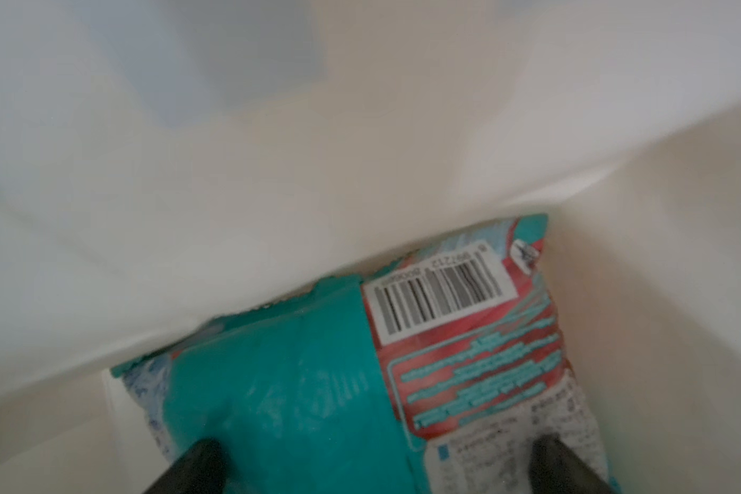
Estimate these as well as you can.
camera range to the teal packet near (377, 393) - 88 mm.
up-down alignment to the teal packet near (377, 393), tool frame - Up: 20 mm.
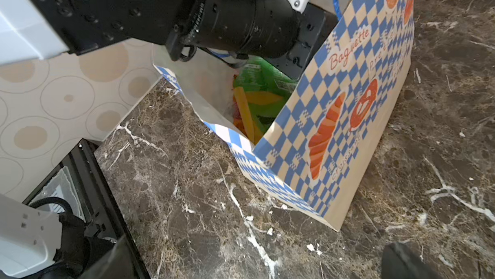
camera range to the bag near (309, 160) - 234 mm.
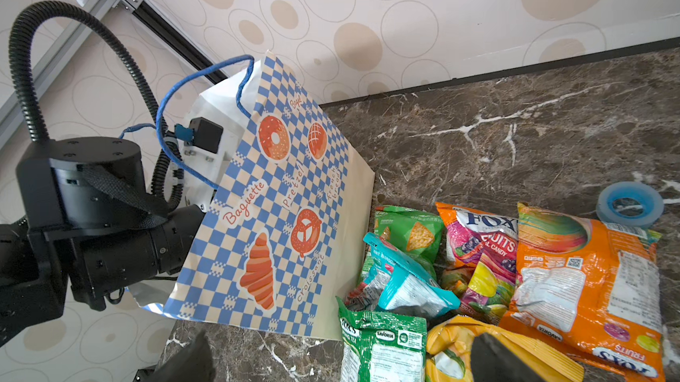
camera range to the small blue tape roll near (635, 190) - 291 mm.
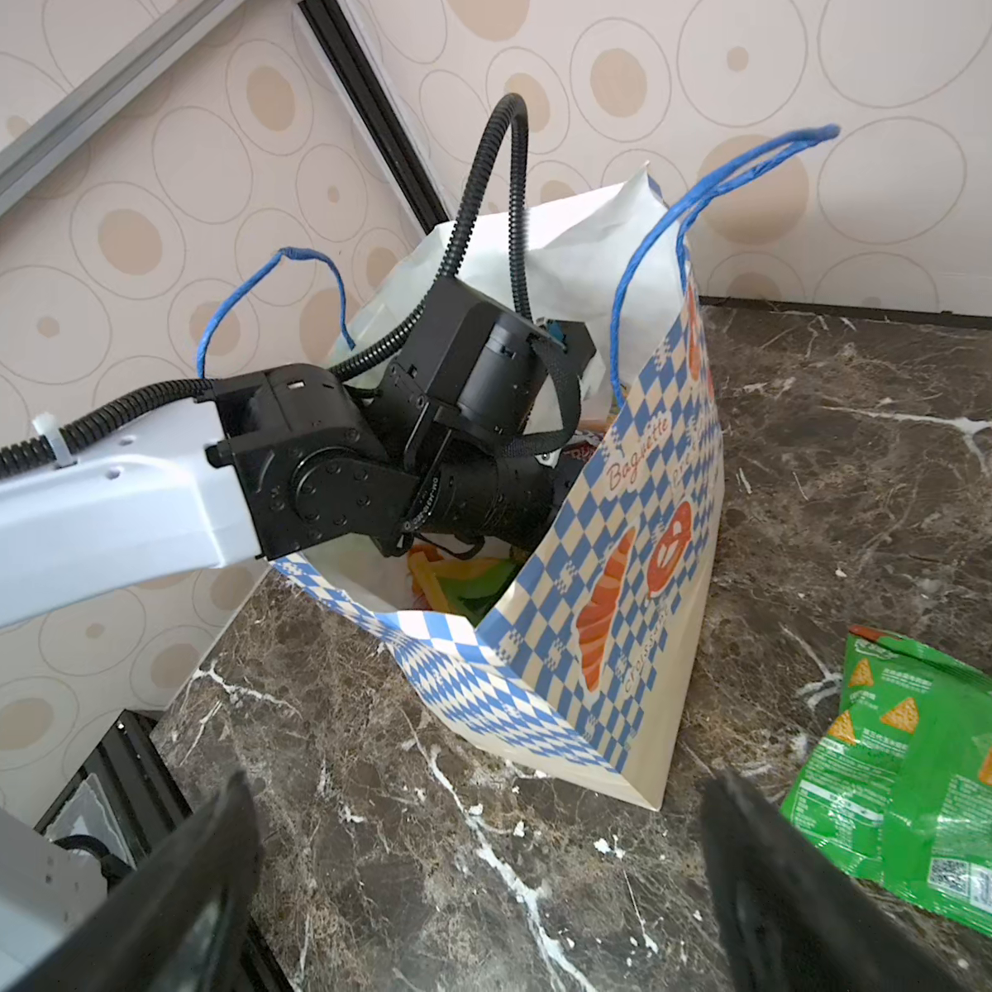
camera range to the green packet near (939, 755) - 290 mm.
